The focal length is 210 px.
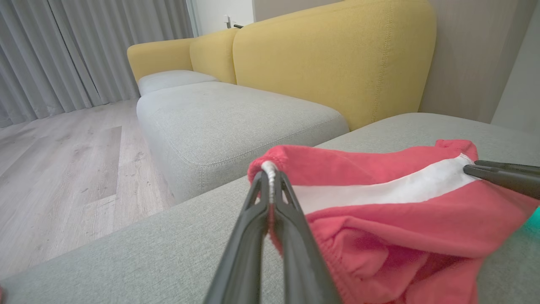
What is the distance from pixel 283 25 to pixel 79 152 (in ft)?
5.219

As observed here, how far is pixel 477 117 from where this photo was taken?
2.251 feet

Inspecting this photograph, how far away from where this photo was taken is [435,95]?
0.761 metres

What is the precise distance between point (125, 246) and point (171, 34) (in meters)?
3.484

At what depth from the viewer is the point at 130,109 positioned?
7.760 feet

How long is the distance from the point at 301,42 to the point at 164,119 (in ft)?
2.032

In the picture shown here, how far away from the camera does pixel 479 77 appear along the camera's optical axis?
64.0cm

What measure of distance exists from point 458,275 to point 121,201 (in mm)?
1116

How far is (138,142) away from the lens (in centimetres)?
147.1

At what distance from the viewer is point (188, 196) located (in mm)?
486

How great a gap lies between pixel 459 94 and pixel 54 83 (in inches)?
149.53

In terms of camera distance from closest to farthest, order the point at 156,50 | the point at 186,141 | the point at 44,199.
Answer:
the point at 186,141
the point at 44,199
the point at 156,50

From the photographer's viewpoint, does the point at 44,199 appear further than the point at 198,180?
Yes

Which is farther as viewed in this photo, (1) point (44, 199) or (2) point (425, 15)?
(1) point (44, 199)

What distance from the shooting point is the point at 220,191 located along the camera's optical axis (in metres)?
0.315

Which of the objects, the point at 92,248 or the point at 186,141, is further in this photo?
the point at 186,141

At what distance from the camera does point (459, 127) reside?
1.457ft

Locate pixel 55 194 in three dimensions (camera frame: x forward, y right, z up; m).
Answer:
(0.982, -1.080, -0.168)

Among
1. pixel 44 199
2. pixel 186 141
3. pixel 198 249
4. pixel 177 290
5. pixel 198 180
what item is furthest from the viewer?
pixel 44 199

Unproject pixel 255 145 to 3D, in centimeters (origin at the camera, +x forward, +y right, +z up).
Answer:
(52.7, -3.9, 4.2)

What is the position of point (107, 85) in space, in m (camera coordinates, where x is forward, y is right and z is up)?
(2.694, -2.192, 1.027)

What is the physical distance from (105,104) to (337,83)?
126.71 inches

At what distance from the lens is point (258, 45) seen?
1.119m
